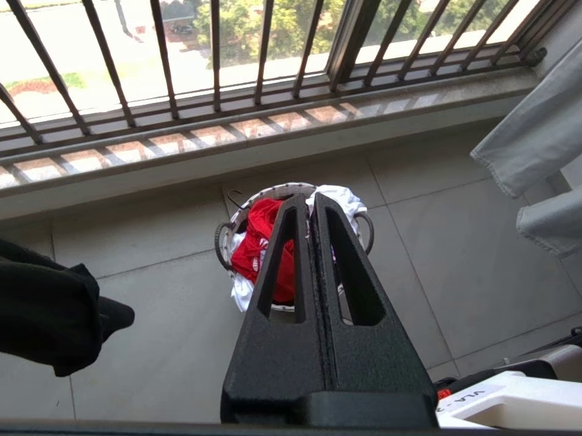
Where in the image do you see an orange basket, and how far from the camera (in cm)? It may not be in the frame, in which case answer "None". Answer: None
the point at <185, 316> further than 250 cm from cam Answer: no
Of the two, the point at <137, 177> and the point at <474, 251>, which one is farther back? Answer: the point at <474, 251>
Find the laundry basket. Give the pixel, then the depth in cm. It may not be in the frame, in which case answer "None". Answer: <273, 190>, 117 cm
